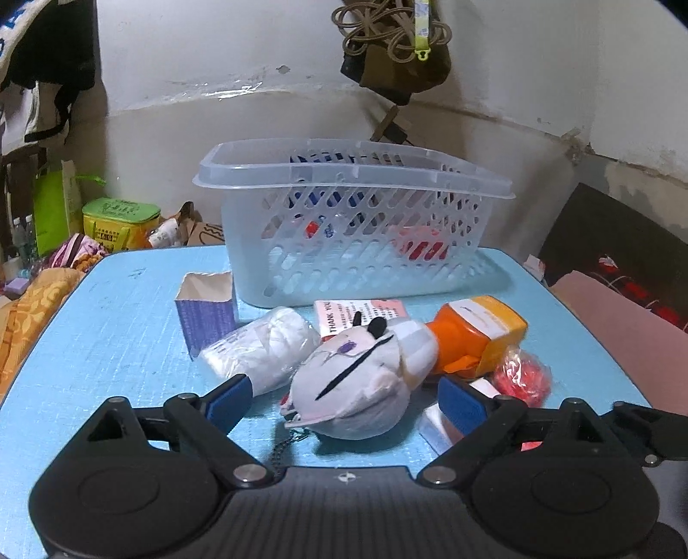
For this image, is the camera closer to the spot at pixel [284, 240] or not, when compared with the spot at pixel [205, 352]?
Answer: No.
For this image, is the camera closer to the spot at pixel [481, 260] or not, when compared with the spot at pixel [319, 389]?
Answer: No.
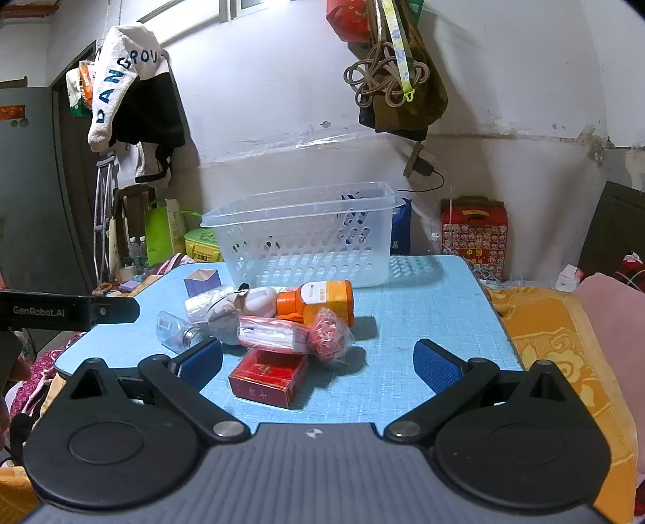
For this image, is the camera closer to the spot at pixel [348, 101] or not, when compared with the spot at pixel [435, 323]?
Answer: No.
For this image, is the camera closer to the spot at pixel [443, 397] or not, when compared with the spot at pixel [471, 245]?
Answer: Yes.
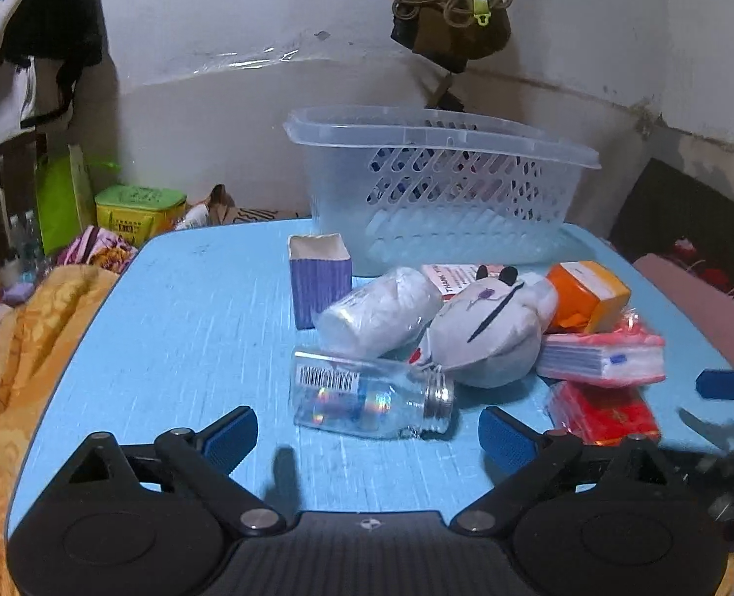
For this image, is the camera closer to the spot at pixel [251, 49] or not, when compared with the spot at pixel [437, 141]?
Answer: No.
For this image, is the camera closer to the spot at pixel [663, 467] or not, when compared with the spot at pixel [429, 231]?
Answer: Yes.
